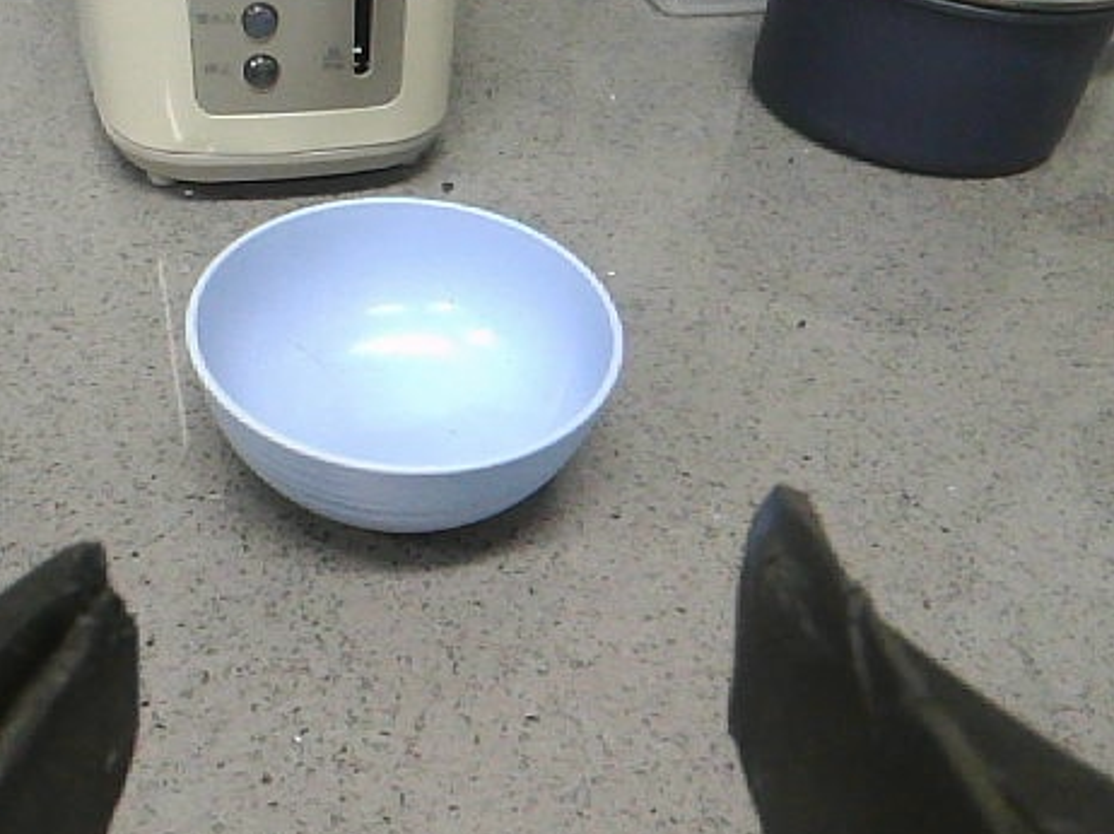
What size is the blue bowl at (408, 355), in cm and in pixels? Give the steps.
Physical size ≈ 12.5 cm
Opposite edges: (196, 365), (618, 365)
Size in pixels = 618 - 196 = 422 px
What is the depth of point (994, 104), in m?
0.533
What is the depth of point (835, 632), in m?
0.100
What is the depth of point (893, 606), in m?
0.363
